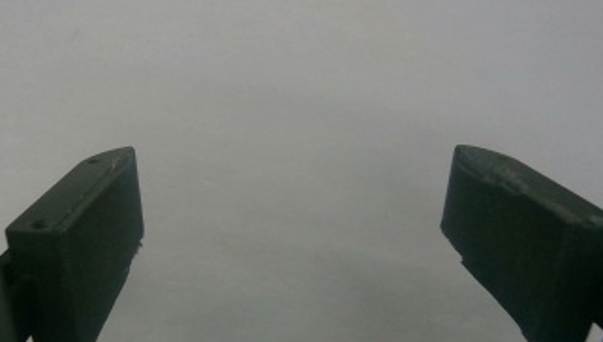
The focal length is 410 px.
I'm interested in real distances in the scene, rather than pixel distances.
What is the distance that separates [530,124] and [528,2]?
2.98 inches

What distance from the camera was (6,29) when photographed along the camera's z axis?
16.4cm

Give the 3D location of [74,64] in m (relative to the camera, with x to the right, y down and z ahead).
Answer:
(-0.092, -0.043, 0.157)

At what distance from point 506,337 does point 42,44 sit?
199mm

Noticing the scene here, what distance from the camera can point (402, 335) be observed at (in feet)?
0.386

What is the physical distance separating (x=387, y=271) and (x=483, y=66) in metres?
0.102

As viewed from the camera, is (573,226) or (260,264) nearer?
(573,226)

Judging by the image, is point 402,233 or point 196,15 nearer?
point 402,233

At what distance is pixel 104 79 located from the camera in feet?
0.509

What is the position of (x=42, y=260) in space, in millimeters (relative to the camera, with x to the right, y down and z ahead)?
(-41, 14, 61)

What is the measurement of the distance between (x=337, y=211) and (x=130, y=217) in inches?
2.72

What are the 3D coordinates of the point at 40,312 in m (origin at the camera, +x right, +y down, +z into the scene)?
(-0.043, 0.023, 0.063)

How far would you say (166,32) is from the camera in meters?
0.171

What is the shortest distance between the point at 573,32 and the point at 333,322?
0.559 ft

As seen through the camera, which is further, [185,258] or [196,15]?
[196,15]

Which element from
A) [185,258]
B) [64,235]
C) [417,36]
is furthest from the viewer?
[417,36]

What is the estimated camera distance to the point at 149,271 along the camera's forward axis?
0.388 ft

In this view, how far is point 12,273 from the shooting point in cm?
6.1

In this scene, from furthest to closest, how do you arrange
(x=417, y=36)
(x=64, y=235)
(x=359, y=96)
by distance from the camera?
(x=417, y=36), (x=359, y=96), (x=64, y=235)

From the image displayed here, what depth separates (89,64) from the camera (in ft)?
0.519

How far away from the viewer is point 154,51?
16.5 centimetres

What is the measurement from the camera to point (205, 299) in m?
0.116

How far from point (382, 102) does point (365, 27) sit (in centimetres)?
4.3
